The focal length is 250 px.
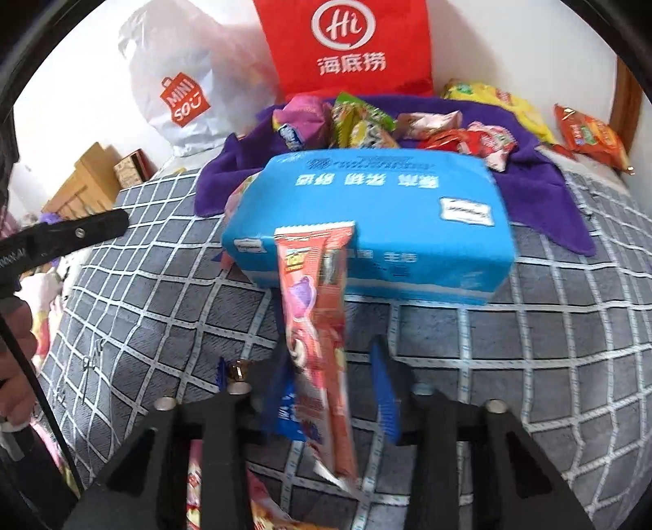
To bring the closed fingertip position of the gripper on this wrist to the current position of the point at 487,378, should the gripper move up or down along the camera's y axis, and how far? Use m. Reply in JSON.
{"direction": "down", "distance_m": 0.020}

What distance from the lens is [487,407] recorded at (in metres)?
0.061

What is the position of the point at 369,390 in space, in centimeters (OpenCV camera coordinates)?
(2.0, 6.0, 12.2)

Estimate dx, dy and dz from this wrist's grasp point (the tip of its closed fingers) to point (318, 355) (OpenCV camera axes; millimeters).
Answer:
(-6, -8, -40)

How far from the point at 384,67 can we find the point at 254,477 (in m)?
0.430

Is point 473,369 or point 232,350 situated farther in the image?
point 232,350

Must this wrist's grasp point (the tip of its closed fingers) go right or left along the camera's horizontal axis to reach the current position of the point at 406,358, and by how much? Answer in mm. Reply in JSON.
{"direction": "right", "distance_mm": 40}

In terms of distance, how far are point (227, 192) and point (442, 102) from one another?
0.984ft

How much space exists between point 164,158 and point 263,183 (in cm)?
69.4

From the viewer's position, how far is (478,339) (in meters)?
0.124

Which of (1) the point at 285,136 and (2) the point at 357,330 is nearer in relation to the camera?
(2) the point at 357,330

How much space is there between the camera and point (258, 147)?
0.864 ft

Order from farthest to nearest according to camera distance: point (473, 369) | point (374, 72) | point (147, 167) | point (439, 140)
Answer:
point (147, 167) > point (374, 72) > point (439, 140) > point (473, 369)

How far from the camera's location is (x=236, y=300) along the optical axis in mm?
169

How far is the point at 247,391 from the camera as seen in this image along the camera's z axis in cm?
7.2

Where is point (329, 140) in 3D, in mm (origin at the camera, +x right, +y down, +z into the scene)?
(-2, -136, 224)

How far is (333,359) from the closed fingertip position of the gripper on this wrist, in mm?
37

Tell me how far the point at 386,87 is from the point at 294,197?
0.916ft

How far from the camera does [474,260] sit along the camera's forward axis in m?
0.098

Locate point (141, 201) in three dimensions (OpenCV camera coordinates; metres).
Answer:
(-0.298, -0.119, 0.298)

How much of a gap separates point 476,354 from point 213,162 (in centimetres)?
28.9

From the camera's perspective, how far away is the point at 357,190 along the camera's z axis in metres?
0.124

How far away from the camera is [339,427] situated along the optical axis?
0.277 ft

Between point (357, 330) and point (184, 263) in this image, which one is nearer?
point (357, 330)

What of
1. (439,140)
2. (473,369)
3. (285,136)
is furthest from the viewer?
(285,136)

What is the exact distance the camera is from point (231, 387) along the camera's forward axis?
7.4 centimetres

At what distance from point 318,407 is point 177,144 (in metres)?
0.501
